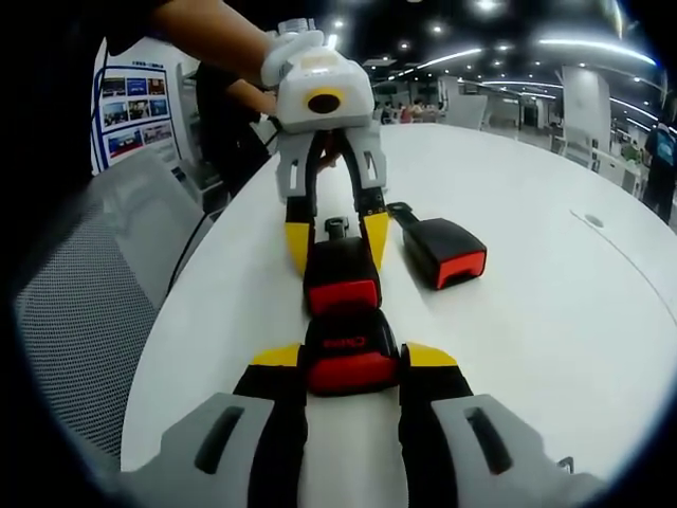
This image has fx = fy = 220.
Q1. The surface at (442, 70) farther than the surface at (183, 282) by?
A1. The surface at (442, 70) is farther by 147.6 inches.

Q2. Could you figure out which of the surface at (498, 217) and the surface at (213, 350) is farther away?
A2. The more distant is the surface at (498, 217).

Q3. Please determine how far apart the surface at (498, 217) and the surface at (442, 70) are.
A3. They're about 249.3 inches apart.

Q4. Seen from the camera, which is farther off, the surface at (505, 188) or the surface at (395, 296)?
A4. The surface at (505, 188).

Q5. Range to the surface at (220, 295)?
A5. 7.6 inches from the camera.

